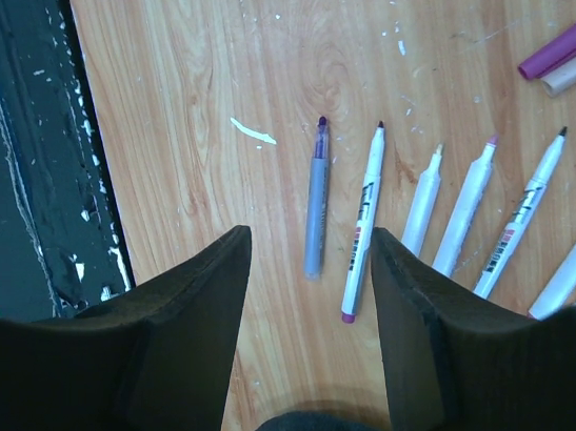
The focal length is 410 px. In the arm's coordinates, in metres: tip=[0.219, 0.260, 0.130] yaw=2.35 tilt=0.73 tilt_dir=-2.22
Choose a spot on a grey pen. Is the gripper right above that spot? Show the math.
Grey pen: at (317, 195)
Going straight down, the gripper lands at: (341, 188)
Gap right in the image ≈ -0.013 m
Gap up in the image ≈ -0.004 m
Image right, in the arm's axes = (cos(yaw), sin(yaw)) = (cos(2.35), sin(2.35)) = (-0.703, 0.711)
Image up, in the arm's axes = (-sin(yaw), cos(yaw)) = (-0.711, -0.703)
Move = gap right × image right + gap up × image up = -0.013 × (-0.703, 0.711) + (-0.004) × (-0.711, -0.703) = (0.012, -0.006) m
Target = tip + move = (0.219, 0.260) + (0.012, -0.006) = (0.231, 0.254) m
Distance to move = √(0.012² + (-0.006)²) = 0.013 m
Lined up (within 0.02 m)? 0.013 < 0.02, so yes
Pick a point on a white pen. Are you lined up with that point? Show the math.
White pen: at (374, 170)
Going straight down, the gripper lands at: (341, 188)
Gap right in the image ≈ 0.021 m
Gap up in the image ≈ 0.013 m
Image right, in the arm's axes = (cos(yaw), sin(yaw)) = (cos(2.35), sin(2.35)) = (-0.703, 0.711)
Image up, in the arm's axes = (-sin(yaw), cos(yaw)) = (-0.711, -0.703)
Move = gap right × image right + gap up × image up = 0.021 × (-0.703, 0.711) + 0.013 × (-0.711, -0.703) = (-0.024, 0.006) m
Target = tip + move = (0.219, 0.260) + (-0.024, 0.006) = (0.195, 0.266) m
Distance to move = √((-0.024)² + 0.006²) = 0.025 m
Lined up (within 0.02 m)? 0.025 ≥ 0.02, so no
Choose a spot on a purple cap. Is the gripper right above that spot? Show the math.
Purple cap: at (573, 42)
Going straight down, the gripper lands at: (341, 188)
Gap right in the image ≈ 0.129 m
Gap up in the image ≈ 0.085 m
Image right, in the arm's axes = (cos(yaw), sin(yaw)) = (cos(2.35), sin(2.35)) = (-0.703, 0.711)
Image up, in the arm's axes = (-sin(yaw), cos(yaw)) = (-0.711, -0.703)
Move = gap right × image right + gap up × image up = 0.129 × (-0.703, 0.711) + 0.085 × (-0.711, -0.703) = (-0.151, 0.032) m
Target = tip + move = (0.219, 0.260) + (-0.151, 0.032) = (0.068, 0.292) m
Distance to move = √((-0.151)² + 0.032²) = 0.154 m
Lined up (within 0.02 m)? 0.154 ≥ 0.02, so no
